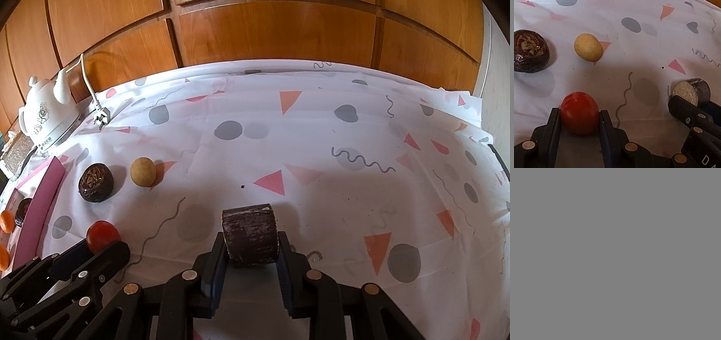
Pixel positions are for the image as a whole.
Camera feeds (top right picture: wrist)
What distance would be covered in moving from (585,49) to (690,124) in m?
0.12

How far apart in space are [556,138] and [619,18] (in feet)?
0.63

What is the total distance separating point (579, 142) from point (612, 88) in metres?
0.06

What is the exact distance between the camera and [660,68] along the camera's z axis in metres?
0.19

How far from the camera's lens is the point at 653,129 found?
0.14 metres

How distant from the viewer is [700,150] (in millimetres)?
85

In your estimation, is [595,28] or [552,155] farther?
[595,28]

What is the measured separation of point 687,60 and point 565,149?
19.8 centimetres

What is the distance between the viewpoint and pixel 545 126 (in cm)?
9.1

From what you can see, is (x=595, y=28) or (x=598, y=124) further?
(x=595, y=28)

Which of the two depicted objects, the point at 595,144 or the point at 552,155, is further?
the point at 595,144

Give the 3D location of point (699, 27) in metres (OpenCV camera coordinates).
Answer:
(0.170, -0.105, 0.290)

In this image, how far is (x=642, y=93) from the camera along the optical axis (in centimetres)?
16.0

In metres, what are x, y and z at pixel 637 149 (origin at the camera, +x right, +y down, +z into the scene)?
(0.012, 0.034, 0.082)

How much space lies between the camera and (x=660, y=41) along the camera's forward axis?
0.23 meters

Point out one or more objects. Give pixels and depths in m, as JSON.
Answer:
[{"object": "red round fruit", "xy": [579, 116], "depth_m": 0.104}, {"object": "small yellow round fruit", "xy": [588, 47], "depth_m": 0.150}, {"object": "dark wrinkled round fruit", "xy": [525, 51], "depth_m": 0.117}]

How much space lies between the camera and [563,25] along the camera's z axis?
0.18m

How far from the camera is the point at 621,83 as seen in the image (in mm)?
158
